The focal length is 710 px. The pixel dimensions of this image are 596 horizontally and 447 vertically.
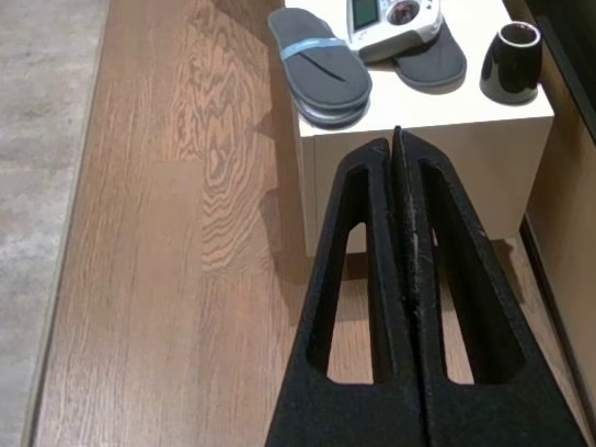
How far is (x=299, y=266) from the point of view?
4.458 feet

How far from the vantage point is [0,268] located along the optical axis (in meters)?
1.38

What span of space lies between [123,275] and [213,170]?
1.007ft

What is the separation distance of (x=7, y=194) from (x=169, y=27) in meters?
0.63

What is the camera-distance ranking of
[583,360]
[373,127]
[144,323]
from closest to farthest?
[373,127] → [583,360] → [144,323]

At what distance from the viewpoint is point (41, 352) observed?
1.26 metres

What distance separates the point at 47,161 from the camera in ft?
5.11

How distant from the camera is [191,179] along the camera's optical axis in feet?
4.97

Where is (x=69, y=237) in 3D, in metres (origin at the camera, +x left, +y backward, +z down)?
(0.456, -1.426, 0.023)

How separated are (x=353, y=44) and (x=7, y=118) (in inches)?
36.78

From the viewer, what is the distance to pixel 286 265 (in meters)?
1.37

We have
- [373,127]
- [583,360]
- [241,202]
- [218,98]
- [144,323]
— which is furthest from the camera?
[218,98]

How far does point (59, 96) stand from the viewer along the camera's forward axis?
1688mm

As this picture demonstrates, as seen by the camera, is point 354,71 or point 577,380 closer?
point 354,71

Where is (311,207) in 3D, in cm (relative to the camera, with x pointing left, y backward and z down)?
(-2.0, -113.8, -2.9)

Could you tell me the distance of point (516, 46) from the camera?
3.259 ft

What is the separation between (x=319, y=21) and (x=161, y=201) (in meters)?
0.54

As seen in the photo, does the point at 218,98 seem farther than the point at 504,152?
Yes

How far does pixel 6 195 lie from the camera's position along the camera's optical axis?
58.90 inches

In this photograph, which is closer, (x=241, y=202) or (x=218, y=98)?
(x=241, y=202)

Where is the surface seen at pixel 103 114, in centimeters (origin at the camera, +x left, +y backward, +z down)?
(45.4, -164.6, -25.7)

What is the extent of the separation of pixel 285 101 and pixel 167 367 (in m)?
0.71

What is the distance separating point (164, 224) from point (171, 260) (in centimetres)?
9.2
